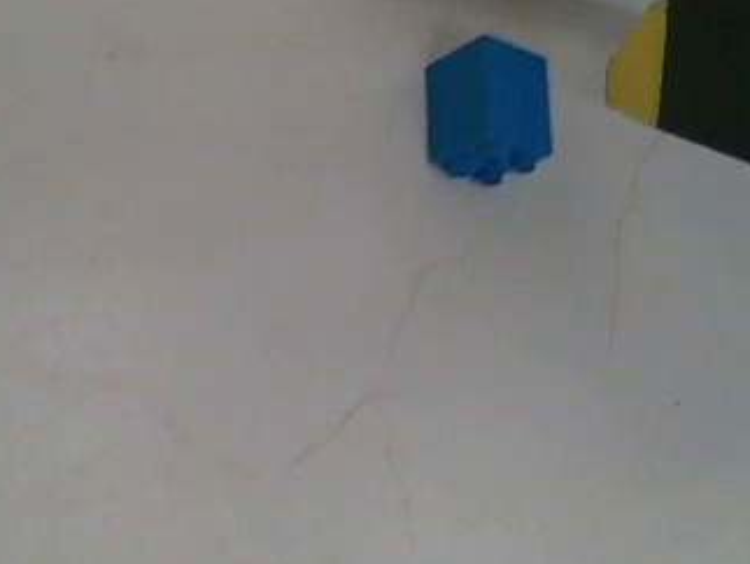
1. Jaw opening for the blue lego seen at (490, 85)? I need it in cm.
4.1
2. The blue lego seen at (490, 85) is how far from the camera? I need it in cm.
30.9
